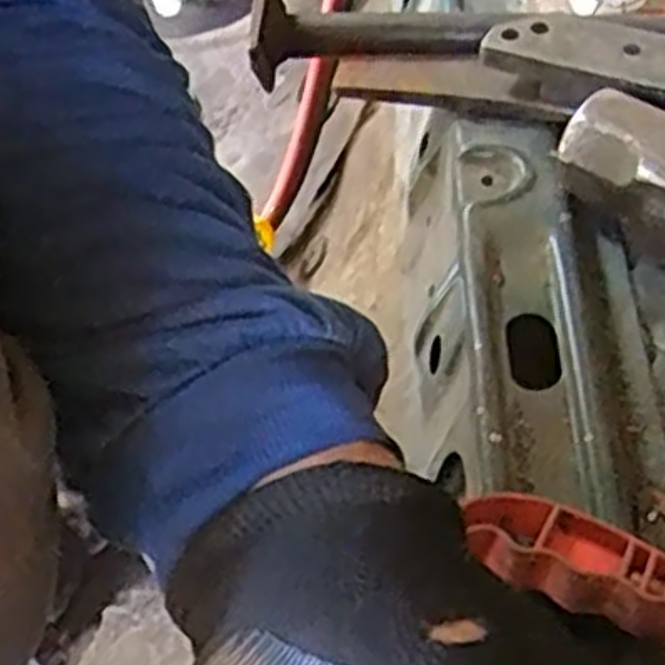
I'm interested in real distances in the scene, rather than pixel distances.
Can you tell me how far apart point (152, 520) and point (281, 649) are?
0.203 feet

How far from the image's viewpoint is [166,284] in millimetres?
275

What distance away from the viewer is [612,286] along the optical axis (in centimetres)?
43.8

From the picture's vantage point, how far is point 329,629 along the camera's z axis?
203 mm

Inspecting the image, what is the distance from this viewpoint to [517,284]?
1.411ft

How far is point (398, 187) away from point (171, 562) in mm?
365

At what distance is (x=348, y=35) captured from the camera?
0.533m

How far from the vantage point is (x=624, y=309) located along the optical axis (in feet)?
1.405

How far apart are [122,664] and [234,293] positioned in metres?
0.389

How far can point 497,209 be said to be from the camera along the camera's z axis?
0.458 m

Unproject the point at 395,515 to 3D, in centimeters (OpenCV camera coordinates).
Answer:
(1.4, 3.9, 22.7)

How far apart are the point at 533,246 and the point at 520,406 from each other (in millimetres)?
83

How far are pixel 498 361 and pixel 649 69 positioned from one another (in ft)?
0.508

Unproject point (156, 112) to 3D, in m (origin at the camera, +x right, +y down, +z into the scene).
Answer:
(-0.052, -0.065, 0.316)

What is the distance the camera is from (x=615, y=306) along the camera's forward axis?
0.432 metres

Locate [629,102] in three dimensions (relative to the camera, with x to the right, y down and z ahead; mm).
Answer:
(125, -96, 439)

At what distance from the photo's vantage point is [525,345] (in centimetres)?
41.1
